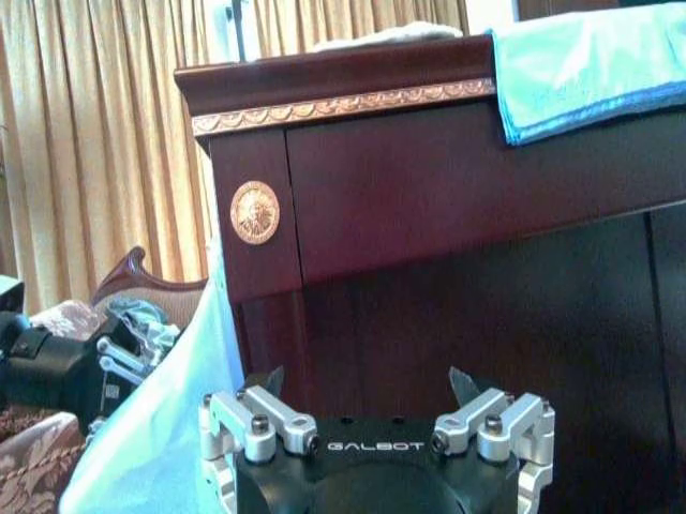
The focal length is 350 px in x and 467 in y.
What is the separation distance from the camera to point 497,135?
1.215 feet

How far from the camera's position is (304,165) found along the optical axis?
1.090ft

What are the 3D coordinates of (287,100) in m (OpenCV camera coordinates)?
(-0.054, -0.114, 0.324)

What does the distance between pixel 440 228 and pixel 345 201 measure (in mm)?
100

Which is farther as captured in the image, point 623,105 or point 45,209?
point 45,209

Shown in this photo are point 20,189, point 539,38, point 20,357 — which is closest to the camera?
point 20,357

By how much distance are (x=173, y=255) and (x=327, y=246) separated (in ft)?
8.15

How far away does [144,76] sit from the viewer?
2.42 m

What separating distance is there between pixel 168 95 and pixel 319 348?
256.4cm

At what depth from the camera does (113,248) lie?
2.41 m

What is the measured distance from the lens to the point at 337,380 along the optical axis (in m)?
0.41

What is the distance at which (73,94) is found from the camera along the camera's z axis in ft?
7.68

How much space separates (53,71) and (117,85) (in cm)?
39.0

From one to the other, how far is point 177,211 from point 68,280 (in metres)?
0.78

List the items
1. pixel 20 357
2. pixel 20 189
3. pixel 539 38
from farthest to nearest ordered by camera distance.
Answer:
pixel 20 189, pixel 539 38, pixel 20 357

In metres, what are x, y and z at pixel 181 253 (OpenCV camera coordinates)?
(-1.185, -0.056, 2.504)

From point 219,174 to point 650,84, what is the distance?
45.2 cm

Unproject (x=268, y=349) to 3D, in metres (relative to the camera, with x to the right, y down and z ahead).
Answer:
(-0.077, 0.064, 0.345)

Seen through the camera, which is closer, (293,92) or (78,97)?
(293,92)

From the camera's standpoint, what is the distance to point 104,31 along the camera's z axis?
2.37 metres

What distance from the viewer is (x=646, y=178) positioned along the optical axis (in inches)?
15.87

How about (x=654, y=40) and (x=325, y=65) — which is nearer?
(x=325, y=65)

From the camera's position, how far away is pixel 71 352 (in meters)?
0.31
